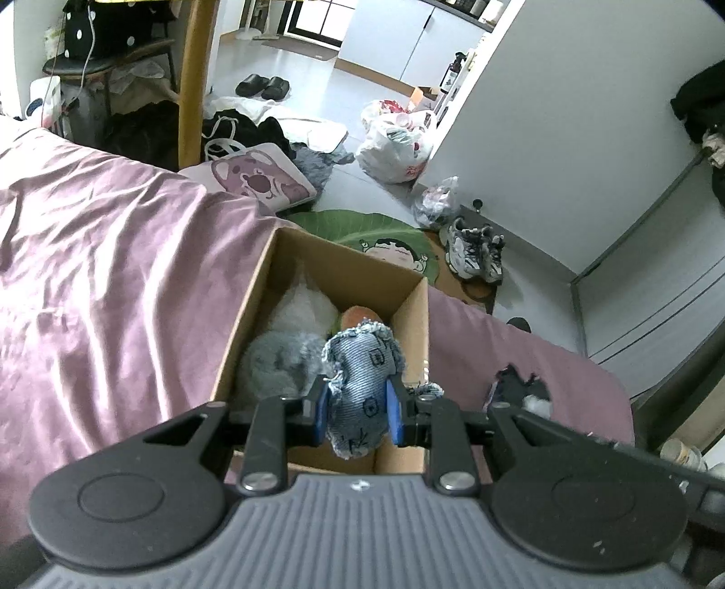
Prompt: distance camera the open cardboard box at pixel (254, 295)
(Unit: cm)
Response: 26.0 cm

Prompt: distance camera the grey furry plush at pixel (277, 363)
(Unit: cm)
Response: 24.7 cm

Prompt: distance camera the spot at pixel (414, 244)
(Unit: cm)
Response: 114.7 cm

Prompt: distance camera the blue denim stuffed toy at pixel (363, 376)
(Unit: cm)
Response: 14.5 cm

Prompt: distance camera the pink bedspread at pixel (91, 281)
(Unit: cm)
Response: 28.4 cm

